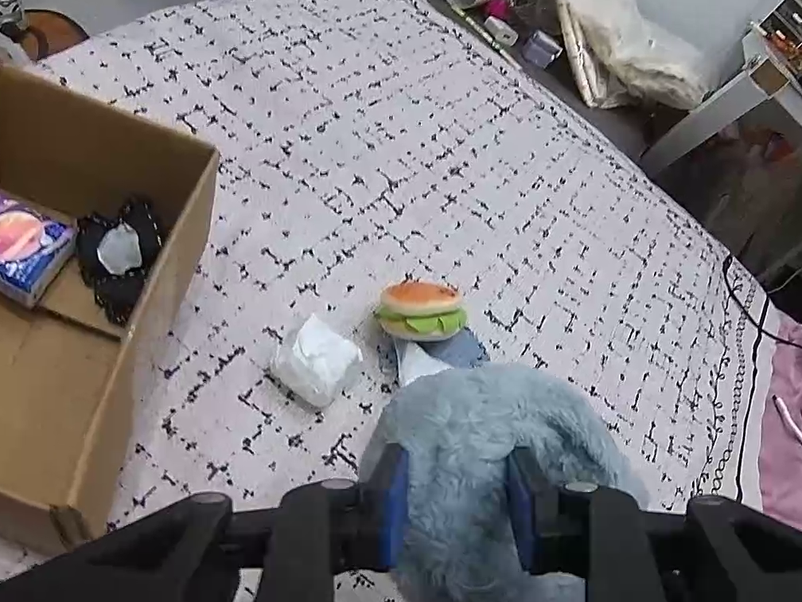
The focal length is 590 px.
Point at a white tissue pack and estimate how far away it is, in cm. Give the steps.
Location: (318, 362)
Opposite edges: (291, 393), (339, 333)
Apparent size = sqrt((339 - 291)**2 + (393 - 333)**2) = 77 px
True size ~ 4.3 cm
Depth = focal length * true size / apparent size = 590 * 4.3 / 77 = 32.9 cm
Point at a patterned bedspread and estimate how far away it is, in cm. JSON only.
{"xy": [388, 107], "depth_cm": 52.6}
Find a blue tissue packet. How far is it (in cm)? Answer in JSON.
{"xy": [8, 247], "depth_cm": 24.6}
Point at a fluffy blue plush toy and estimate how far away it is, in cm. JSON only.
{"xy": [476, 426], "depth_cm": 15.3}
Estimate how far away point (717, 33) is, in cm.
96.9
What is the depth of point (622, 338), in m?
0.500
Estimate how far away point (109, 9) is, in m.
1.063
